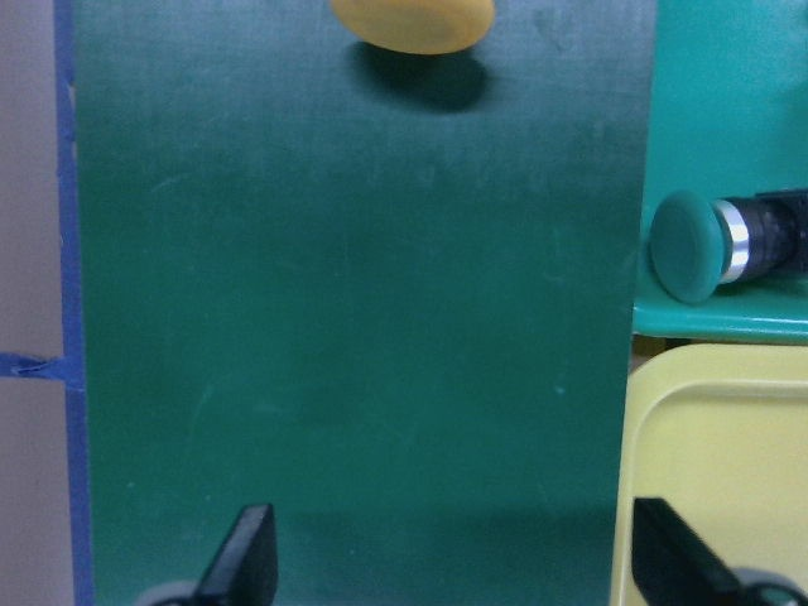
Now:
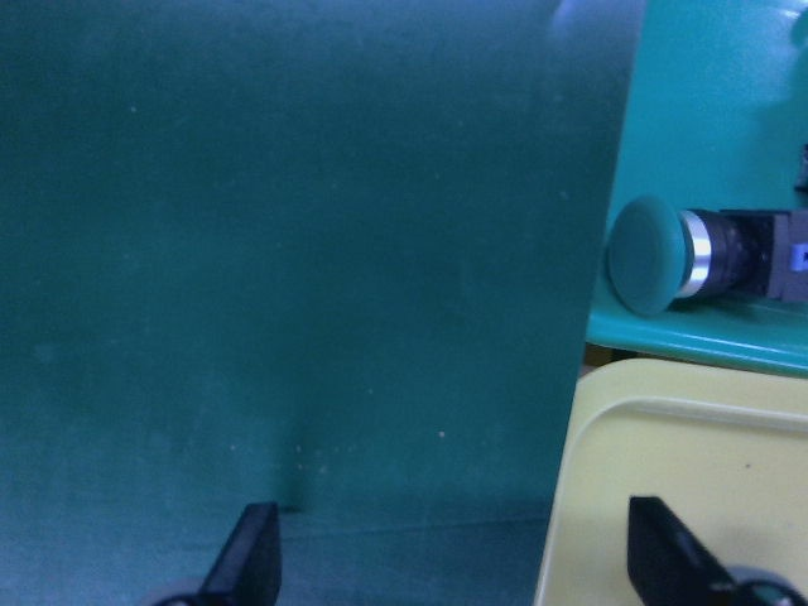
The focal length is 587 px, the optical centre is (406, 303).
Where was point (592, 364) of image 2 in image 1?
[646, 354]
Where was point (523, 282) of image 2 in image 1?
[570, 287]
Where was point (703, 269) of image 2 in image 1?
[743, 254]
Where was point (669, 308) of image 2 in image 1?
[715, 294]
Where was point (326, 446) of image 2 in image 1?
[408, 453]
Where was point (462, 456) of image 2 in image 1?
[532, 452]
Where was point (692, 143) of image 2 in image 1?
[719, 133]
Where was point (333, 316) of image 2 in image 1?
[402, 337]
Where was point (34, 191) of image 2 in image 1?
[140, 258]
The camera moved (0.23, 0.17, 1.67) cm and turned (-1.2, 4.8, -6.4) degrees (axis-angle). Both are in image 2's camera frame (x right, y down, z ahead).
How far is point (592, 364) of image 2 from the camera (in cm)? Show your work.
Match in image 1: (646, 354)
Lens distortion: small
With the camera's turn undone = (646, 354) rotated by (1.2, -4.8, 6.4) degrees = (584, 363)
Disparity in x = 584 − 592 = -8 px, too small to triangulate
Depth ≈ 20.7 cm
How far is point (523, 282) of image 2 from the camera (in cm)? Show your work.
Match in image 1: (570, 287)
Lens distortion: small
With the camera's turn undone = (570, 287) rotated by (1.2, -4.8, 6.4) degrees = (520, 290)
Disparity in y = 290 − 282 = 8 px, too small to triangulate
Depth ≈ 14.4 cm
